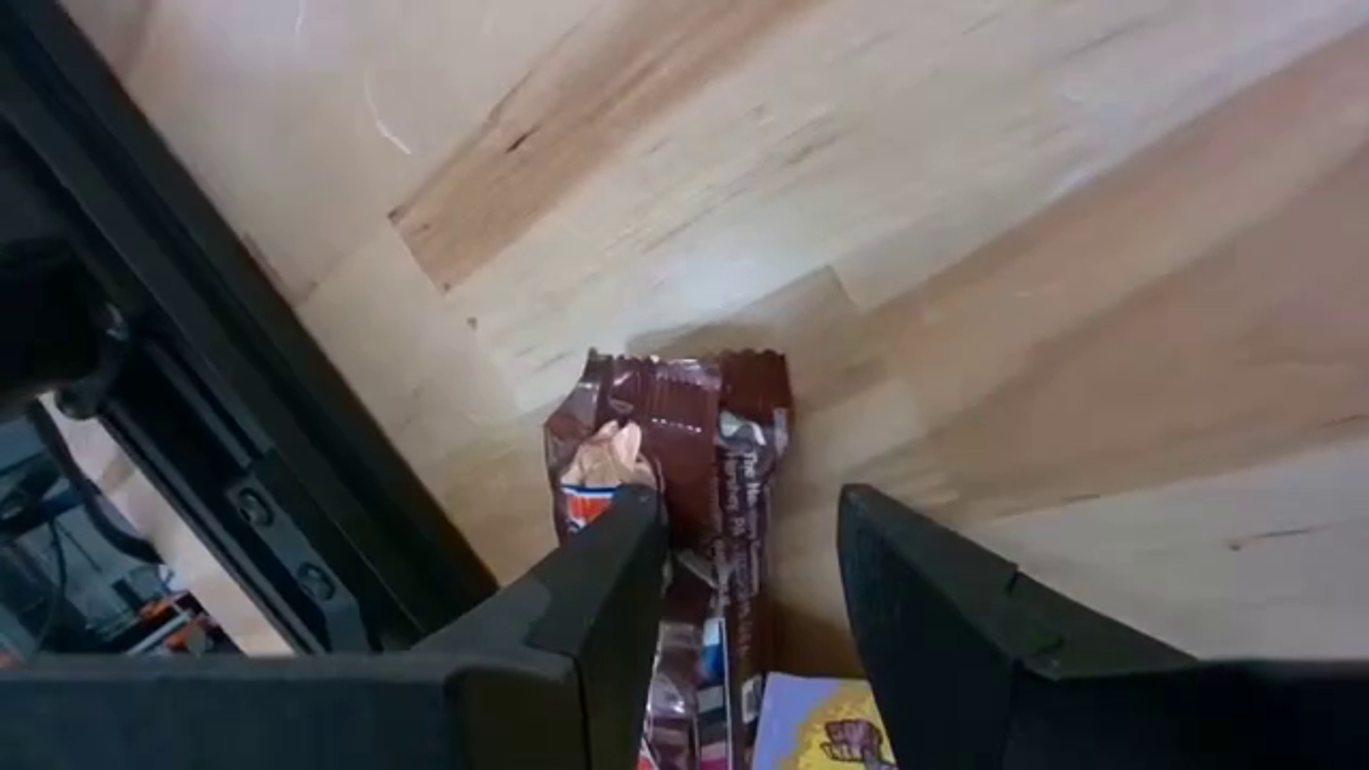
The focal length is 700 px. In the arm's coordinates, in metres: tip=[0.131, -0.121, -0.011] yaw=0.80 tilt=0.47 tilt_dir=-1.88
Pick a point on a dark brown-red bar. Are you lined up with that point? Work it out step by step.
Dark brown-red bar: pixel (696, 458)
Spot straight below the gripper: (754, 511)
Gap right in the picture: about -0.008 m
Gap up in the picture: about 0.012 m
Picture right, in the arm's axes = (cos(yaw), sin(yaw)) = (cos(0.80), sin(0.80)) = (0.697, 0.717)
Picture up, in the arm's axes = (-sin(yaw), cos(yaw)) = (-0.717, 0.697)
Move = gap right * picture right + gap up * picture up = -0.008 * (0.697, 0.717) + 0.012 * (-0.717, 0.697) = (-0.014, 0.003) m
New position = tip + move = (0.131, -0.121) + (-0.014, 0.003) = (0.117, -0.118) m
Length of the move = sqrt((-0.014)^2 + 0.003^2) = 0.014 m
Lined up (within 0.02 m)? 0.014 < 0.02, so yes
